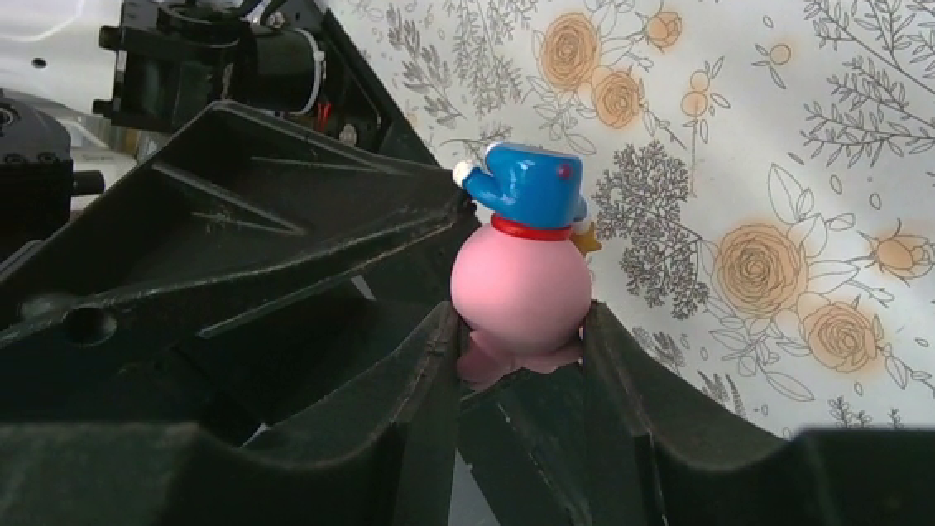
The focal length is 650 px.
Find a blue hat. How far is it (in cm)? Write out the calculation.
Pixel: (532, 186)
Edge pixels: (471, 173), (583, 199)
Apparent size = sqrt((583 - 471)**2 + (199 - 173)**2) = 115 px
True size ~ 2.4 cm
Depth = focal length * true size / apparent size = 650 * 2.4 / 115 = 13.6 cm
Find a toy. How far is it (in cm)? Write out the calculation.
Pixel: (520, 272)
Edge pixels: (518, 367), (525, 146)
Apparent size = sqrt((525 - 518)**2 + (367 - 146)**2) = 221 px
True size ~ 4.4 cm
Depth = focal length * true size / apparent size = 650 * 4.4 / 221 = 12.9 cm
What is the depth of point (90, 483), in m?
0.032
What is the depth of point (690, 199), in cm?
29.2
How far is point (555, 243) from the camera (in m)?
0.131
